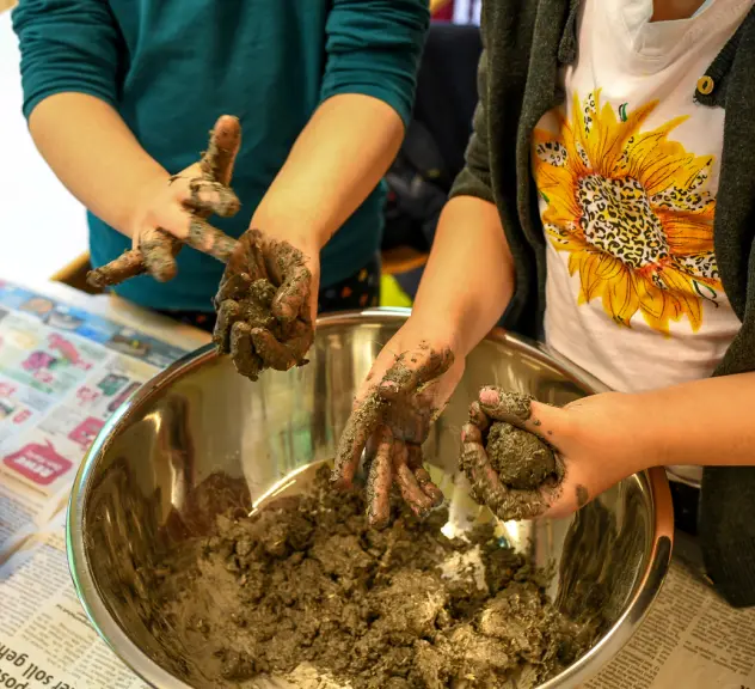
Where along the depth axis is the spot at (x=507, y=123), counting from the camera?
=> From the viewpoint of this photo, the spot at (x=507, y=123) is 31.2 inches away.
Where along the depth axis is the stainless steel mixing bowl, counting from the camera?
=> From the viewpoint of this photo, the stainless steel mixing bowl is 33.8 inches away.
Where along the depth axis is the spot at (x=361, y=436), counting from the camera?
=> From the viewpoint of this photo, the spot at (x=361, y=436) is 28.2 inches away.
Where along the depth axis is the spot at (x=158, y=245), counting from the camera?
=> From the viewpoint of this photo, the spot at (x=158, y=245) is 28.1 inches away.
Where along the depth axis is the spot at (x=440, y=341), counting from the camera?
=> From the viewpoint of this photo, the spot at (x=440, y=341) is 30.4 inches away.
